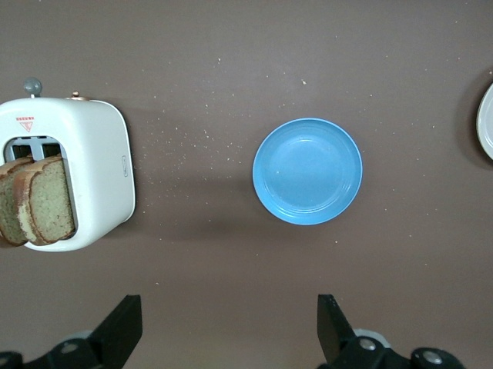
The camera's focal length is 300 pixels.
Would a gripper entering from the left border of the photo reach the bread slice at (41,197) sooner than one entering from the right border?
yes

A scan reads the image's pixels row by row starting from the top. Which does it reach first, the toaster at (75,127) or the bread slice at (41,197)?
the toaster

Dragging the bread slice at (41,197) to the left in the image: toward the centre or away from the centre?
away from the centre

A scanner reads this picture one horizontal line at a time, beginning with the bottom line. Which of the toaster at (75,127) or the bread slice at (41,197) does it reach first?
the bread slice

